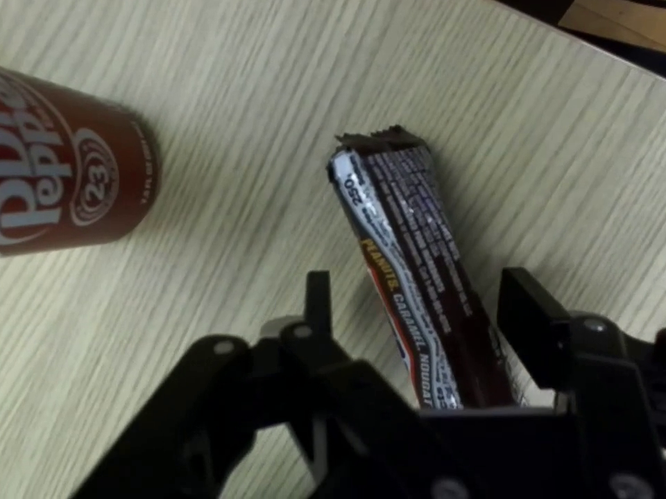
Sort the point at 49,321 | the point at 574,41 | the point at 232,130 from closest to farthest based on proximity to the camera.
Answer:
the point at 574,41 < the point at 232,130 < the point at 49,321

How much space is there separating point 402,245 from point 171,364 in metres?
0.111

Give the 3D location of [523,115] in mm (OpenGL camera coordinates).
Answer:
(64, 45, -171)

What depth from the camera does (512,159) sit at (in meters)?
0.173

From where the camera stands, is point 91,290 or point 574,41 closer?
point 574,41

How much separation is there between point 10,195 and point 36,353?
0.116 meters

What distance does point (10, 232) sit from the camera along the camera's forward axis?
132 mm

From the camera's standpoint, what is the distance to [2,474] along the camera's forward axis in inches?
8.80

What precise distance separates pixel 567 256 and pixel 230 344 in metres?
0.119

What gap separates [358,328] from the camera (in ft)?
0.619

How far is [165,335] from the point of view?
0.666ft

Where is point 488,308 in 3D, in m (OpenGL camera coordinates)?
(0.055, -0.021, -0.180)

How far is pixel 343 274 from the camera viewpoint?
18.8cm

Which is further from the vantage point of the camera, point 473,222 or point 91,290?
point 91,290

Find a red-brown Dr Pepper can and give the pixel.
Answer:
(35, 160)

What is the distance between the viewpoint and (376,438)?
80 mm

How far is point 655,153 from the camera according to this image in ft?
0.543

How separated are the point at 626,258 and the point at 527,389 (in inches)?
2.19
